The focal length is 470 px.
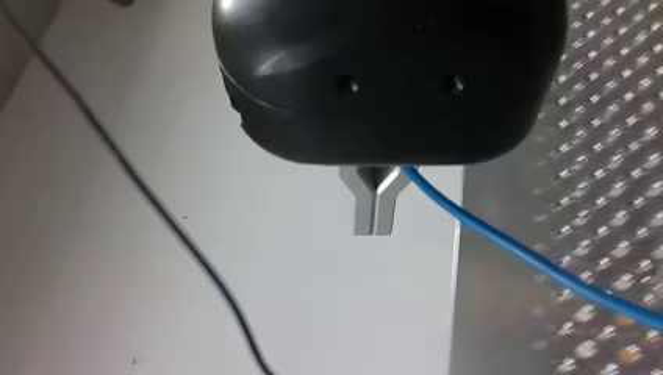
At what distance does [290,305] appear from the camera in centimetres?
34.1

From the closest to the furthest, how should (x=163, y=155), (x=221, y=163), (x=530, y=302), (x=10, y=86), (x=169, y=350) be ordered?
(x=530, y=302)
(x=169, y=350)
(x=221, y=163)
(x=163, y=155)
(x=10, y=86)

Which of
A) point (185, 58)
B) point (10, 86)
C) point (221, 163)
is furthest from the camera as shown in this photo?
point (10, 86)

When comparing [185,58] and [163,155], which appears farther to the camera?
[185,58]

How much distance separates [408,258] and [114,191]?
319 mm

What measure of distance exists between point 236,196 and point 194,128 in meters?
0.112

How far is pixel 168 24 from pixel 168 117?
0.162 m

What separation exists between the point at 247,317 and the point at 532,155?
0.232 metres

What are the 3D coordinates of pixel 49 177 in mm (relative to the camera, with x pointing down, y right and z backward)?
(-28, -320, -531)

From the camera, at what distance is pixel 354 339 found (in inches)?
12.25

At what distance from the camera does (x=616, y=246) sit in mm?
277

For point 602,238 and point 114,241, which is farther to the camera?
point 114,241

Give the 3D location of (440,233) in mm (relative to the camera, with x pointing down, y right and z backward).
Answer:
(21, 70, -322)

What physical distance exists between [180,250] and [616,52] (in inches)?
14.56

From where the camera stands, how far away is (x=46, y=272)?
45.9 cm

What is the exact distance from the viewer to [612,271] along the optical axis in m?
0.272

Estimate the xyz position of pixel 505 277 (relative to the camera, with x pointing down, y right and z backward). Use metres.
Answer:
(0.046, 0.103, -0.291)

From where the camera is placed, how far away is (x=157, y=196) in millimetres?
454

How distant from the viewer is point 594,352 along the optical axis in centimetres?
25.6

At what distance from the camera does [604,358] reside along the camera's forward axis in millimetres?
253

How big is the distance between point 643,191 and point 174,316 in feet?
1.116

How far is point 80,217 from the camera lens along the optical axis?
47.9 centimetres

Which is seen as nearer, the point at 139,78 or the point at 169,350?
the point at 169,350
